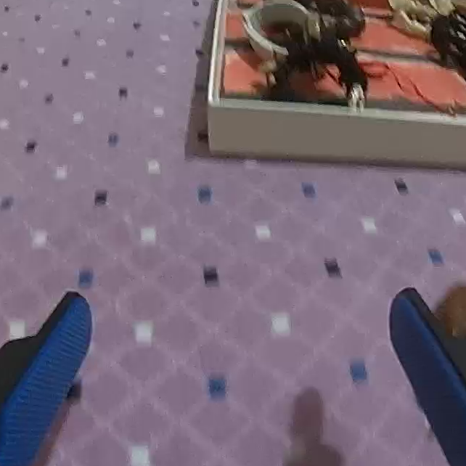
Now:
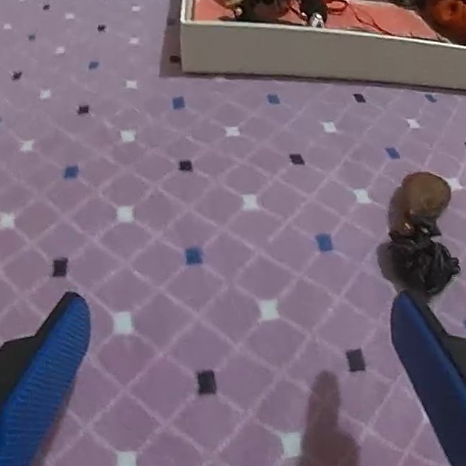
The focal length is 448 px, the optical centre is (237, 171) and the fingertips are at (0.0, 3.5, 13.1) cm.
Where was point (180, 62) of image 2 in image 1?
[207, 140]
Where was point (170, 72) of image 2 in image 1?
[197, 152]
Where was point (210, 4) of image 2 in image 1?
[242, 67]
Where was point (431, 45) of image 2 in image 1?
out of view
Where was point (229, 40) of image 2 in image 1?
[262, 124]
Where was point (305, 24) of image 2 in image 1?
[344, 98]
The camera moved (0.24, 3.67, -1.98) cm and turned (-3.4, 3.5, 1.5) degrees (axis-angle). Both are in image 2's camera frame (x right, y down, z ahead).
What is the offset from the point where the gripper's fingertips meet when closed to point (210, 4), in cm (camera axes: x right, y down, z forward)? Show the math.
Match in image 1: (242, 67)
Lens distortion: too large to triangulate
Estimated depth: about 33.6 cm
Right of the camera: about -2.1 cm
Down from the camera: about -13.1 cm
Offset = (right, down, depth) - fingertips = (-2.1, -13.1, 33.6) - (0.0, 3.5, 13.1) = (-2.1, -16.6, 20.5) cm
Would closing now pinch that exact spot? no
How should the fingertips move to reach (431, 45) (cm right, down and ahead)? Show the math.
Match in image 1: out of view, so can't triangulate
Estimated depth: about 25.3 cm
Right of the camera: about 12.1 cm
Down from the camera: about -7.8 cm
Offset = (right, down, depth) - fingertips = (12.1, -7.8, 25.3) - (0.0, 3.5, 13.1) = (12.1, -11.3, 12.2) cm
Would closing now pinch that exact spot? no
